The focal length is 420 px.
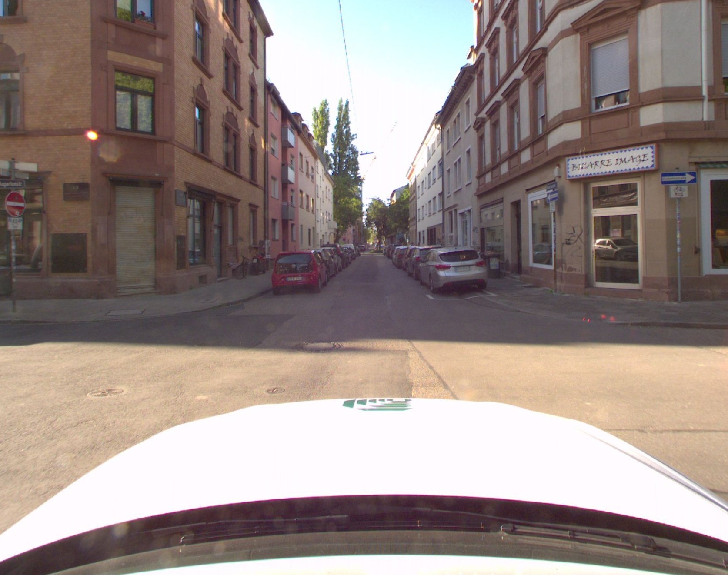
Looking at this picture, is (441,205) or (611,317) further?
(441,205)

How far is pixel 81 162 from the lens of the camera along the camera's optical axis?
11782mm

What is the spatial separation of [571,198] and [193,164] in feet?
40.8

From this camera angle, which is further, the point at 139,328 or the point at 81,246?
the point at 81,246

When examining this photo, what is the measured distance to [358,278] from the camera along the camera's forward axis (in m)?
20.0

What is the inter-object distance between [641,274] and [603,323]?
12.0ft

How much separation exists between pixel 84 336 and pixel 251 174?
16.2 metres

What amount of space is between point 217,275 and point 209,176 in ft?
12.7

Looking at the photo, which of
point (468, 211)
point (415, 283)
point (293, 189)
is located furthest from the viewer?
point (293, 189)

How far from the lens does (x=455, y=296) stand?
13.0 metres

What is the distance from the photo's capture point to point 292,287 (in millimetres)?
14369

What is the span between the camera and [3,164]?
1205 centimetres

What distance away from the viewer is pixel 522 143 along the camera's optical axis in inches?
591

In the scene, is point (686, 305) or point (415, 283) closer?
point (686, 305)

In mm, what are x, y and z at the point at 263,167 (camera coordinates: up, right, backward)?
(7020, -5897, -24214)

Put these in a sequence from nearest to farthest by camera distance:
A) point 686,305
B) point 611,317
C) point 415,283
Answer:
point 611,317 < point 686,305 < point 415,283

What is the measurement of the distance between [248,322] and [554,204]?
9.13 meters

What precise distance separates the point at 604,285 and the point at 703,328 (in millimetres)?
4047

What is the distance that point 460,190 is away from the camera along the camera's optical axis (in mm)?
26033

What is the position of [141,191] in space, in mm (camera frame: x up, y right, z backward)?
(2907, -6769, -12736)

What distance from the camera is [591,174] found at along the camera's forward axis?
11042 millimetres

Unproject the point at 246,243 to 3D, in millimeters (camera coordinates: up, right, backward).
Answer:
(2273, -5910, -21305)

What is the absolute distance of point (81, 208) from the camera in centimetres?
1193
